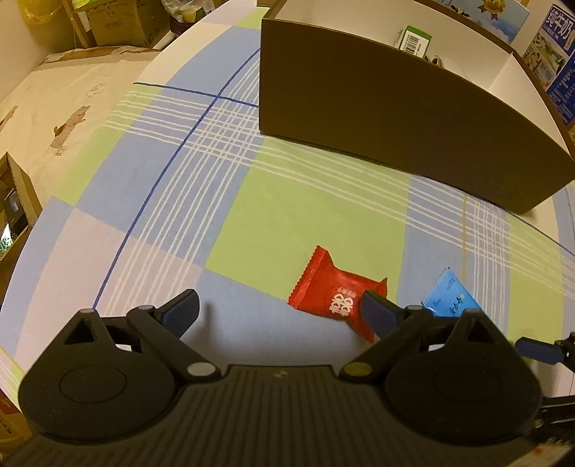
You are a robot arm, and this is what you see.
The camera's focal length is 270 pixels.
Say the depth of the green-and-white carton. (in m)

0.202 m

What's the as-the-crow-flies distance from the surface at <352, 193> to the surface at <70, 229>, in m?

0.258 m

